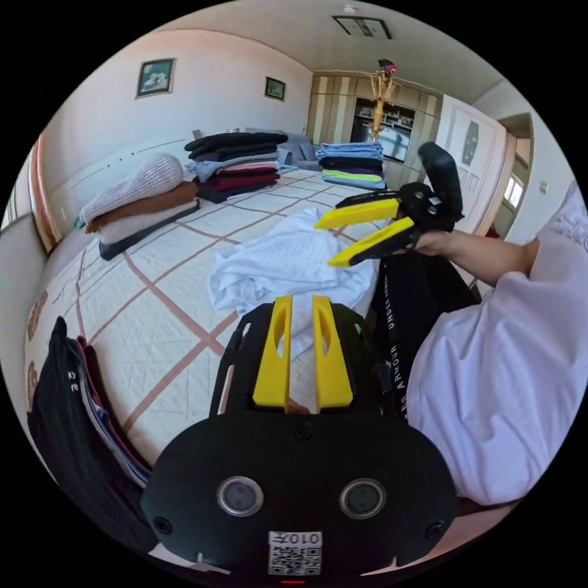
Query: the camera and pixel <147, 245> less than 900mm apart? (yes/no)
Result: yes
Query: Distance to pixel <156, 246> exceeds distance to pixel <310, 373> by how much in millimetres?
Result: 169mm
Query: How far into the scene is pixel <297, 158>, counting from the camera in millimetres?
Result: 2566mm
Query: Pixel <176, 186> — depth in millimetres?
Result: 440mm
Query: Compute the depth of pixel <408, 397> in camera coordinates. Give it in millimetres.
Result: 218mm
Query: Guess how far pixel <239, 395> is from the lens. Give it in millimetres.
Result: 63mm
